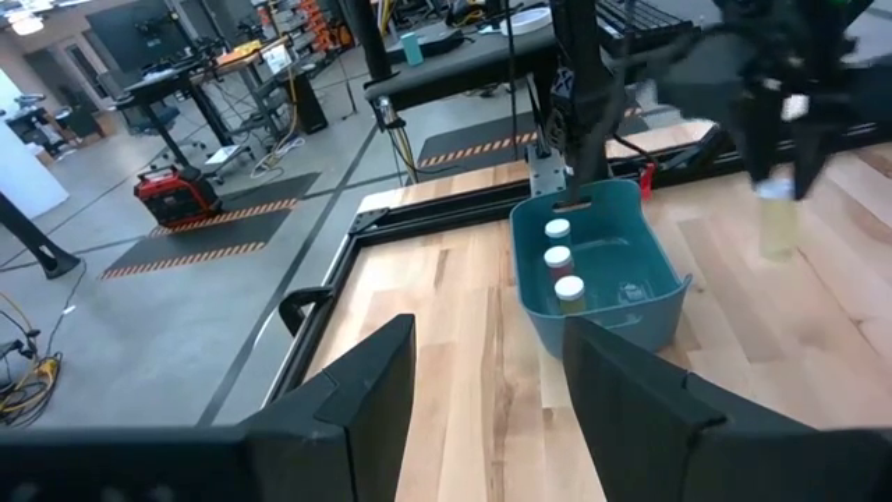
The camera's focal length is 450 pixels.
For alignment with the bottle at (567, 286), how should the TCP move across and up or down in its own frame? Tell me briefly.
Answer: The gripper should go 10.1 cm right and 11.9 cm down.
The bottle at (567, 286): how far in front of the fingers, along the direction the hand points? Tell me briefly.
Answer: Around 29.8 cm to go.
